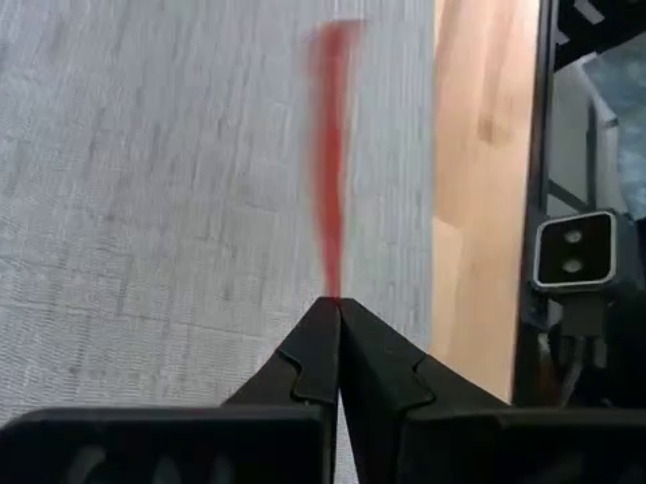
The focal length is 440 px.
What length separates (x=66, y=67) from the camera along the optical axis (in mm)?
163

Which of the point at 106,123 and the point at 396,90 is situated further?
the point at 396,90

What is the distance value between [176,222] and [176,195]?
0.037 ft

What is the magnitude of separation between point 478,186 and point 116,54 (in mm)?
213

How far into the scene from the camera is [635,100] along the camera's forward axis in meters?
2.242

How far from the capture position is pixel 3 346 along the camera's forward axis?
0.446 feet

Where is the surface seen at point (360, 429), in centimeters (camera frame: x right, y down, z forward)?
(0.7, 3.5, 8.1)

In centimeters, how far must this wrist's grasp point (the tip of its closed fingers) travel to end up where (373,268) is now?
11.4

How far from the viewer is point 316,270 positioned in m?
0.204

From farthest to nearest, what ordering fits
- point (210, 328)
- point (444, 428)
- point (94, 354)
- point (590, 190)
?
1. point (590, 190)
2. point (210, 328)
3. point (94, 354)
4. point (444, 428)

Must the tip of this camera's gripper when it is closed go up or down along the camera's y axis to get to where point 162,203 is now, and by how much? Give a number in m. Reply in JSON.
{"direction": "up", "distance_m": 0.035}

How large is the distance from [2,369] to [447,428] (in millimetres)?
148

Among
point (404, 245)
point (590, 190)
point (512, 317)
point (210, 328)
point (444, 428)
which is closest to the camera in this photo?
point (444, 428)

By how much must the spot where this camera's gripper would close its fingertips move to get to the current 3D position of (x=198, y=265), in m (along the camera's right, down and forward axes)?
(-0.056, -0.010, 0.065)

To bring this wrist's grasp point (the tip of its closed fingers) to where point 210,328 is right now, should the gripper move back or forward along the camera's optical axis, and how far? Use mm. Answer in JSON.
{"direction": "forward", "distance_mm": 63}

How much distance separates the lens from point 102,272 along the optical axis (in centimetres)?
15.6

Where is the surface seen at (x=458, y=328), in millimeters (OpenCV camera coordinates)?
(74, 48, 244)

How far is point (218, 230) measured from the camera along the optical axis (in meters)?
0.183

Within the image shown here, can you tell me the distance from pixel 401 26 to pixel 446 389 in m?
0.259

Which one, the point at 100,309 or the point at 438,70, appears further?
the point at 438,70

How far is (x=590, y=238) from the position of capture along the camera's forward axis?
9.84 inches

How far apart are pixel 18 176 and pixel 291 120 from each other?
0.119m

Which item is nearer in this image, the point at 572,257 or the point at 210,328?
the point at 210,328

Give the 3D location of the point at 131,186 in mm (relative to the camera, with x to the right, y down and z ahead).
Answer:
(-75, -22, 167)

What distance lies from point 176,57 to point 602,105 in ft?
8.829

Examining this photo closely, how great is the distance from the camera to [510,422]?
0.121 feet

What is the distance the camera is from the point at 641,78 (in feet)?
7.162
